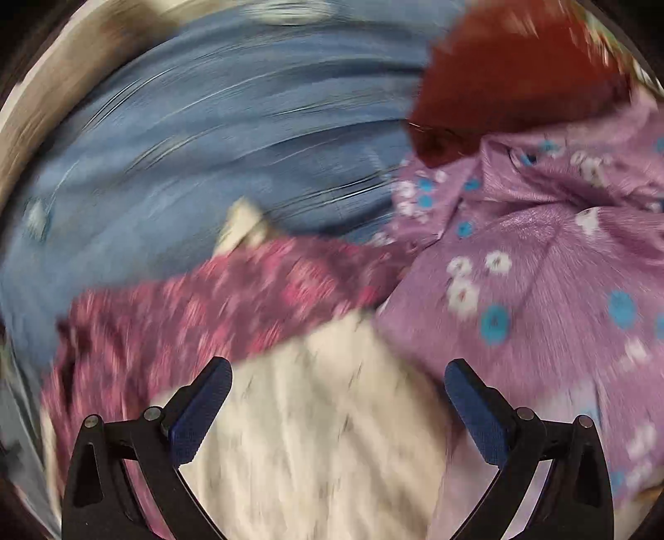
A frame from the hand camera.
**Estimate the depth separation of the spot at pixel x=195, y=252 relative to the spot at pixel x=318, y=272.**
around 2.0 inches

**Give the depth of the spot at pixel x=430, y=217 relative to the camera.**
around 12.2 inches

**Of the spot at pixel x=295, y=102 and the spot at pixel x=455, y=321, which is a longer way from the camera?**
the spot at pixel x=295, y=102

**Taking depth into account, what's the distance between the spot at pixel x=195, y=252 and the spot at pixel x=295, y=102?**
around 10.1 inches

